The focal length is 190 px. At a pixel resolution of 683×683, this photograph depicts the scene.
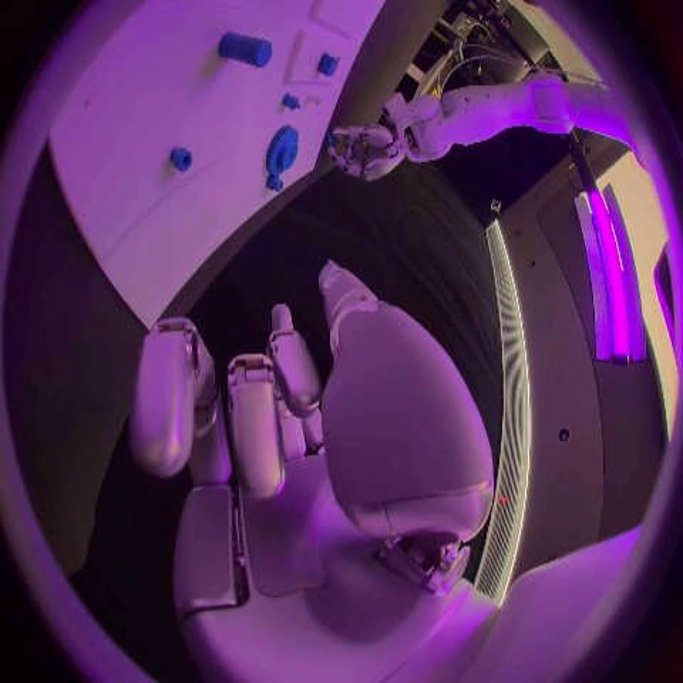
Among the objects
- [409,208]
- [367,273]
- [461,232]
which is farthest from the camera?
[461,232]

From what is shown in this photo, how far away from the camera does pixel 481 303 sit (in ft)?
4.799

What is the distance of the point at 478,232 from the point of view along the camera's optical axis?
1.957 metres

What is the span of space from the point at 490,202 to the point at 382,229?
247.0 centimetres

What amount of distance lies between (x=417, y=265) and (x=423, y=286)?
0.120m

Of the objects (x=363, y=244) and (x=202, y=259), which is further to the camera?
(x=363, y=244)

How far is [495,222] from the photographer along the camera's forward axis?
2033 mm

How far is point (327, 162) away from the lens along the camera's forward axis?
41.3cm

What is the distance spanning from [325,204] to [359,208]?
0.223 metres

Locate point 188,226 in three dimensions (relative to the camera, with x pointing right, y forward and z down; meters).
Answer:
(-0.151, 0.149, -0.093)

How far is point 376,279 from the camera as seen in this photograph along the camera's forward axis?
94.2cm

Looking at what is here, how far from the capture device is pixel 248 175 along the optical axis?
19.2cm

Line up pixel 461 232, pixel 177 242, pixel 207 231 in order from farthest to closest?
pixel 461 232 > pixel 207 231 > pixel 177 242

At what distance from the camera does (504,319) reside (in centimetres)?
157.0

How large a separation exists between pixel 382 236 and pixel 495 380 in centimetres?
139.0

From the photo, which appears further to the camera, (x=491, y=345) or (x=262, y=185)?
(x=491, y=345)

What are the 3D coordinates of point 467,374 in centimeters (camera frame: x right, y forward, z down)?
(90.0, 113.4, 18.7)

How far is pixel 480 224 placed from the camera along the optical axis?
6.911ft

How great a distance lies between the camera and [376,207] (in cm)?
108.2

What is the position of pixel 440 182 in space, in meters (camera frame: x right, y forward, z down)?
(1.206, 1.751, -1.468)

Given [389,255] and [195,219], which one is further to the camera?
[389,255]

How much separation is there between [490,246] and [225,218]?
3.053 m

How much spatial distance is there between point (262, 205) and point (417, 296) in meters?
0.988
